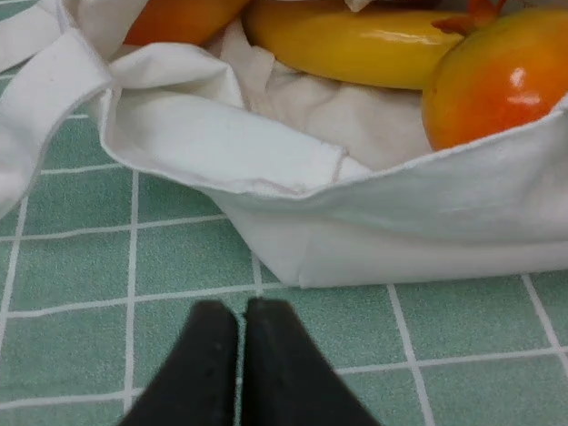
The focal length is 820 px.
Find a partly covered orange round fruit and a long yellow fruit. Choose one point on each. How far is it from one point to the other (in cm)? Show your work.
Partly covered orange round fruit: pixel (196, 4), depth ≈ 36.0 cm
Long yellow fruit: pixel (378, 47), depth ≈ 35.1 cm
Gap in the image plane ≈ 8.1 cm
Depth gap = 36.0 − 35.1 = 0.9 cm
Distance = √(gap in the image plane² + depth gap²) = √(8.1² + 0.9²) = 8.1 cm
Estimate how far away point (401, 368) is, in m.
0.28
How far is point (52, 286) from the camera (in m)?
0.32
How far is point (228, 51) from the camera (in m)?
0.39
